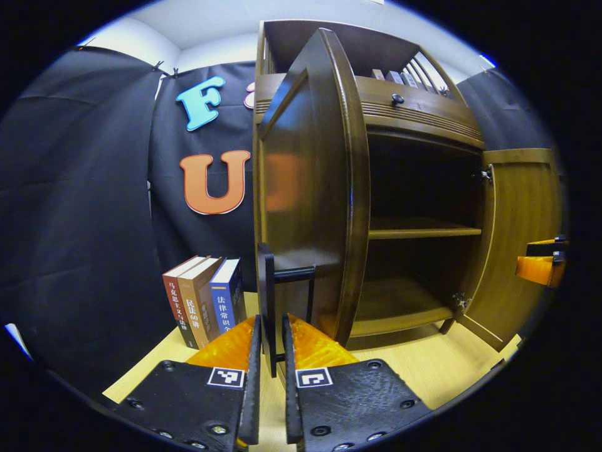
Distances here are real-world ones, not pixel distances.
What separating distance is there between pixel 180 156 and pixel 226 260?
57.8 cm

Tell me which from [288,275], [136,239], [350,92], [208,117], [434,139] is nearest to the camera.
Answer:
[350,92]

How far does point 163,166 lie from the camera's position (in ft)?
2.169

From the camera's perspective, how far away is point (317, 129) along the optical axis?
125 mm

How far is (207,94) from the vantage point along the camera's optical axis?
660 mm

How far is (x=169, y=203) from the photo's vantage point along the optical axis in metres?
0.705

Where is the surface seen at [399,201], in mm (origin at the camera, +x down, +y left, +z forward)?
(-96, -340, 629)

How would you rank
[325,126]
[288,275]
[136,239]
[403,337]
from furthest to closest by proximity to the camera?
1. [136,239]
2. [403,337]
3. [288,275]
4. [325,126]

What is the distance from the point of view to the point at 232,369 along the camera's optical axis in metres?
0.063

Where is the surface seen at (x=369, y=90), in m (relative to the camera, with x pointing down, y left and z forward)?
(-0.294, -0.142, 0.289)

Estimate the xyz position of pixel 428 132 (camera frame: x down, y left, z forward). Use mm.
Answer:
(-206, -259, 298)

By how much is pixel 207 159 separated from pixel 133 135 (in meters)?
0.351

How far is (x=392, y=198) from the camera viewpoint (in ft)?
2.052

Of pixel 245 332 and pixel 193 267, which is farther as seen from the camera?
pixel 193 267

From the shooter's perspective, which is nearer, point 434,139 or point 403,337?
point 434,139

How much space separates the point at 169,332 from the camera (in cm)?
67.5

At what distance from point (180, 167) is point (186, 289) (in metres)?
0.620

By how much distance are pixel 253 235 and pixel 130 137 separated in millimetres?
700

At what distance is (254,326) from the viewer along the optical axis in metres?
0.114

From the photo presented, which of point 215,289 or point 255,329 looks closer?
point 255,329

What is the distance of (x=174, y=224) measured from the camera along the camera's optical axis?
0.737 meters

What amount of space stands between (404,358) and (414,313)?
0.152 m

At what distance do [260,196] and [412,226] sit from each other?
0.327 m
